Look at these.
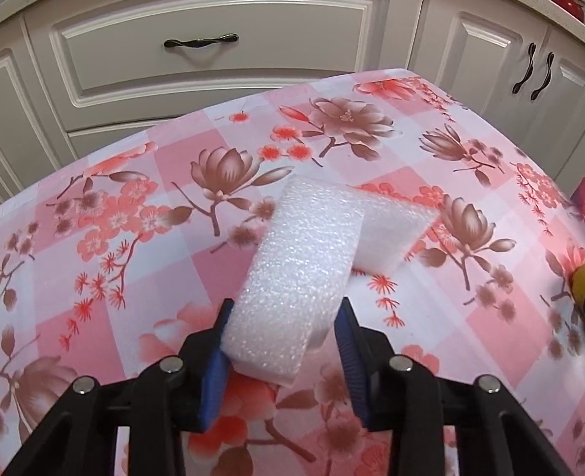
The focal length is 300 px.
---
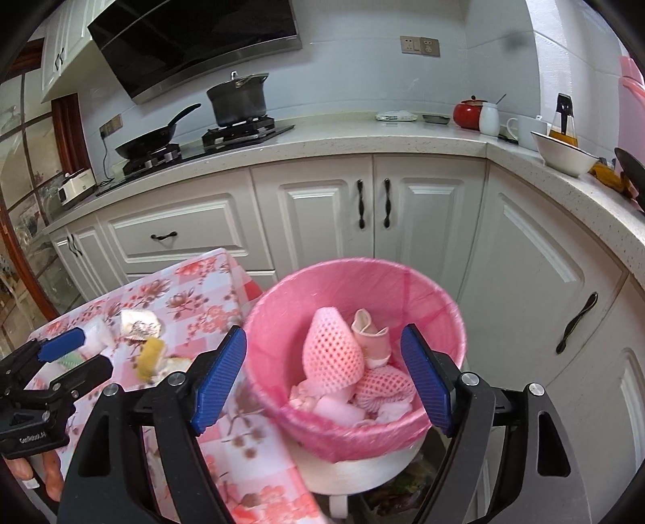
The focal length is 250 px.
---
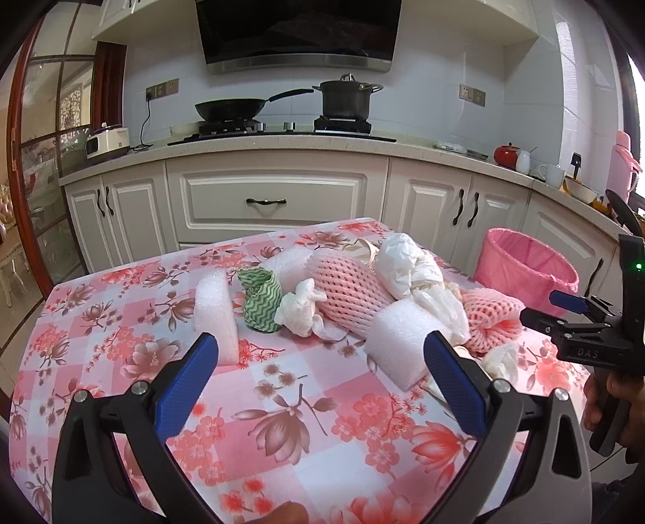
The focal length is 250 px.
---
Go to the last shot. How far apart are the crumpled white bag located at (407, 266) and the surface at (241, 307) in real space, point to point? Just about 215mm.
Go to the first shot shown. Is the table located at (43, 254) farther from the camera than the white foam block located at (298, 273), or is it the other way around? My answer is the table.
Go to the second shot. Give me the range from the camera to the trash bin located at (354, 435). It's 153mm away.
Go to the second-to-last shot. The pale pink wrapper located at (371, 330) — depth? Depth: 360mm.
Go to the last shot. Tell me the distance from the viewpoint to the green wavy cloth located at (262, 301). The green wavy cloth located at (262, 301) sits about 260mm away.
